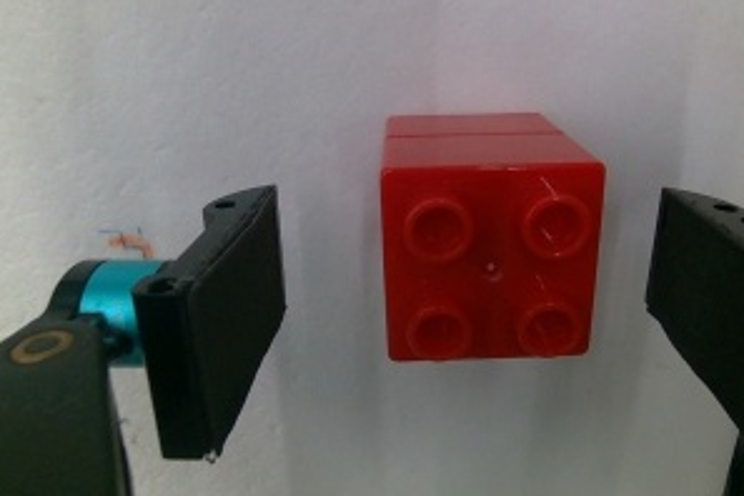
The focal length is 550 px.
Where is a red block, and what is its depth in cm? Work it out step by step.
Location: (492, 184)
Opposite edges: (384, 238), (597, 234)
Size in pixels = sqrt((597 - 384)^2 + (238 - 234)^2) = 213 px
Actual size: about 2.9 cm
Distance from the camera = focal length * actual size / size in pixels = 550 * 2.9 / 213 = 7.5 cm
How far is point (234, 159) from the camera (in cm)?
11.5
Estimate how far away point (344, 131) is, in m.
0.113
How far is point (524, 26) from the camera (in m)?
0.107
